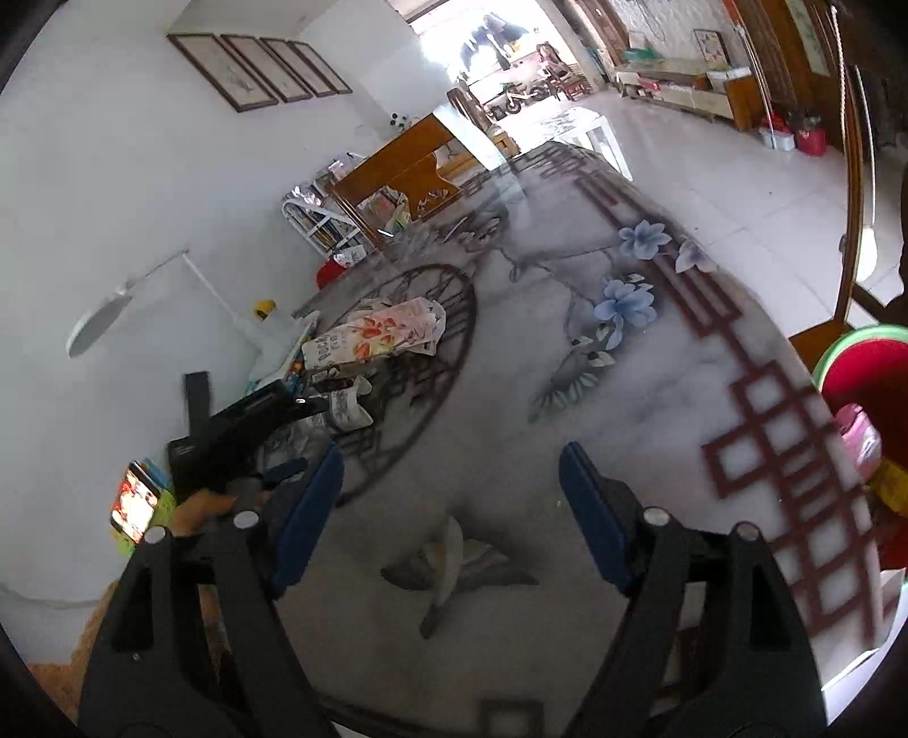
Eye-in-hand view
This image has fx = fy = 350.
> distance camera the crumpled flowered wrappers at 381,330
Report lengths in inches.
Approximately 15.1in.
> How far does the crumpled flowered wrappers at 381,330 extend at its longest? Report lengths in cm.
around 16.3cm
